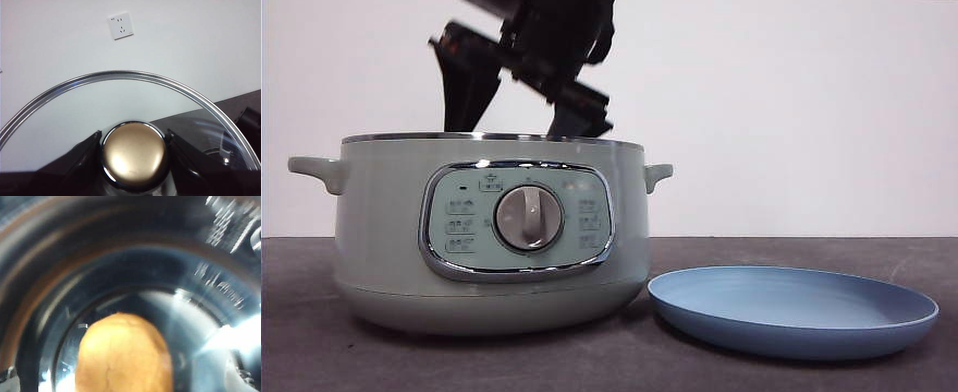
Estimate the camera's range to the oval orange-brown potato at x=120, y=388. In centimeters, please. Answer in JSON.
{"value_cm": 11.5}
